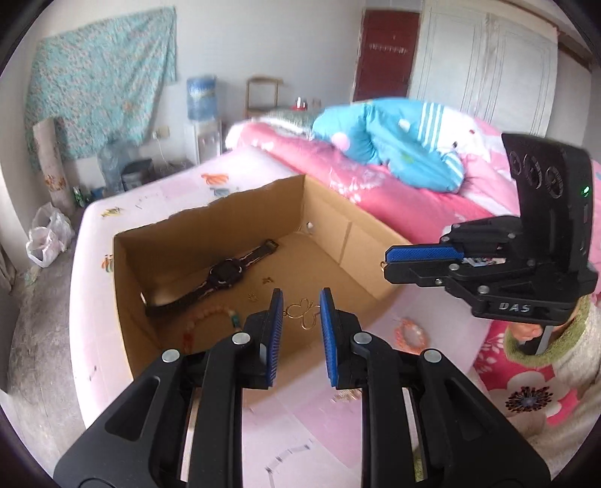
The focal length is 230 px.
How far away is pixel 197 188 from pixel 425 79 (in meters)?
2.639

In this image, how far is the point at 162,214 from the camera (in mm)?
426

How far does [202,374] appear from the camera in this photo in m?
0.065

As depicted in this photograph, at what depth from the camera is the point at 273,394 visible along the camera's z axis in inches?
8.07

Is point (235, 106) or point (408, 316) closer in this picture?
point (408, 316)

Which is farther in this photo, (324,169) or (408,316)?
(324,169)

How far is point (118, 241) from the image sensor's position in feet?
0.683

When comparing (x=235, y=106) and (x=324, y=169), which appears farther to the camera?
(x=235, y=106)

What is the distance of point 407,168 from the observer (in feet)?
1.767

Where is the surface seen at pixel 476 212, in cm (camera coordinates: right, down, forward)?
(48.2, -7.3, 50.5)

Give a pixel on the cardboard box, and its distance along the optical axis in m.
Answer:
[327, 210], 0.339 m

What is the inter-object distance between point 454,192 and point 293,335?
58.6cm

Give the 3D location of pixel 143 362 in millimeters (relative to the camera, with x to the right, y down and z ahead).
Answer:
(-130, 101, 135)

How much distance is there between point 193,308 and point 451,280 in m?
0.288

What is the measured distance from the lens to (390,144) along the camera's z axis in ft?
1.779

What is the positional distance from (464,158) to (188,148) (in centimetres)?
192.2

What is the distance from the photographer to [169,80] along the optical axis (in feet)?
4.082

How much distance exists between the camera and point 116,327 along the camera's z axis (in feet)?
0.726

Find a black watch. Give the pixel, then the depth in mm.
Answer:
[222, 273], 307 mm

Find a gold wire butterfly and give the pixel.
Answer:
(302, 314)
